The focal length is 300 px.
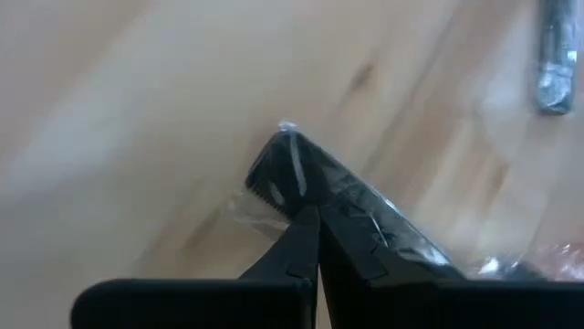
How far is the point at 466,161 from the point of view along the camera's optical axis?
143 millimetres

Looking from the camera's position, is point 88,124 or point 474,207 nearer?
point 88,124

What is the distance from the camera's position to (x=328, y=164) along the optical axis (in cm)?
10.8

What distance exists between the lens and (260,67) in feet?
0.330

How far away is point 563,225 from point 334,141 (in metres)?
0.171

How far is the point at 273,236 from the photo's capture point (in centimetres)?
10.3

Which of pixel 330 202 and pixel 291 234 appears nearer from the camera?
pixel 291 234

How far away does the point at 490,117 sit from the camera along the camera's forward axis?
150 millimetres

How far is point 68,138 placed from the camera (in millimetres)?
79

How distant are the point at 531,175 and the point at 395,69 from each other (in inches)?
4.36

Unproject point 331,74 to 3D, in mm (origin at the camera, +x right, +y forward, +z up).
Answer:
(14, 112, 35)

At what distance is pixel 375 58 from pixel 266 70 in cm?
4.8

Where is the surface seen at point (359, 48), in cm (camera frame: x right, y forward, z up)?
(2.6, 11.7, 4.7)

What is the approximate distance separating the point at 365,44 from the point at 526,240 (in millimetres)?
145

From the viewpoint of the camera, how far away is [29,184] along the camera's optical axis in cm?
7.6

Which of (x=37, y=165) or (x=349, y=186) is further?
(x=349, y=186)

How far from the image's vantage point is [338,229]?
83 mm

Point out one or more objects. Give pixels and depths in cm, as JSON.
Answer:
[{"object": "black stick", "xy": [356, 206], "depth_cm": 11.4}]
